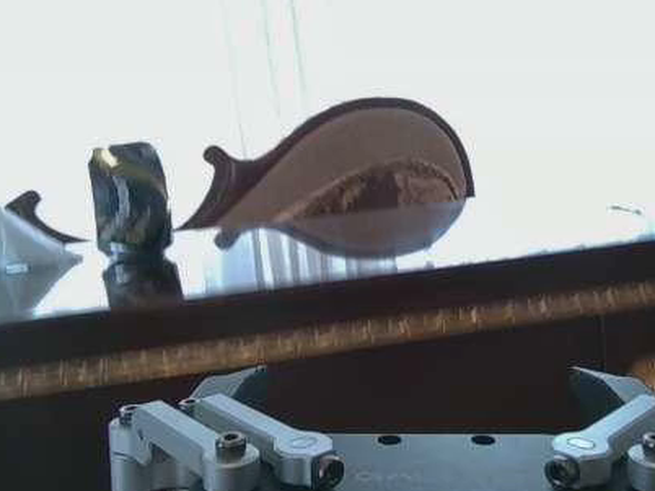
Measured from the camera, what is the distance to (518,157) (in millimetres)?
2473

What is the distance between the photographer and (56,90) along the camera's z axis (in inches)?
91.86

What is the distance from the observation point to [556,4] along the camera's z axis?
2417 mm

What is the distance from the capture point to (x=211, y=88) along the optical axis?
2.393 meters

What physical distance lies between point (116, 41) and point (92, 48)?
0.285 ft

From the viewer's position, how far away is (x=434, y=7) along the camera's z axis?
2.406 meters

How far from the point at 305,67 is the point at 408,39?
1.341 feet

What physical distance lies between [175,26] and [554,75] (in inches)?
57.57

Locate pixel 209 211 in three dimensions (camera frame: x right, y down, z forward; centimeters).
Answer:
(-34.0, -10.1, 190.5)

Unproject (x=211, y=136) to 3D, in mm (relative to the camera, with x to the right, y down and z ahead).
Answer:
(-420, -400, 2374)

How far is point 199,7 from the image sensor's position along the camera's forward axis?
7.732 feet

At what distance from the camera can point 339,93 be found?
239.5cm

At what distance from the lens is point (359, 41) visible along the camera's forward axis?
95.07 inches

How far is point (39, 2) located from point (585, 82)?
205.2 centimetres
